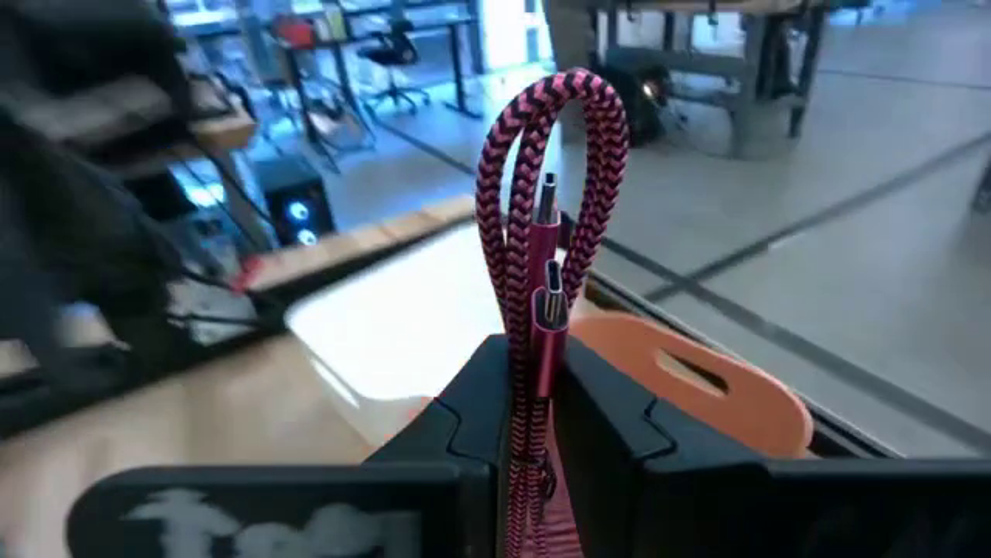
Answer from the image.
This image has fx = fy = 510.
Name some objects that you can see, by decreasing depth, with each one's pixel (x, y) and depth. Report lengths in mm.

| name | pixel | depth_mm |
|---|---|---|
| black desk | [452, 25] | 4643 |
| black office chair | [395, 50] | 4443 |
| wooden workbench | [742, 103] | 3074 |
| black computer tower | [293, 189] | 1975 |
| wooden workbench | [265, 402] | 407 |

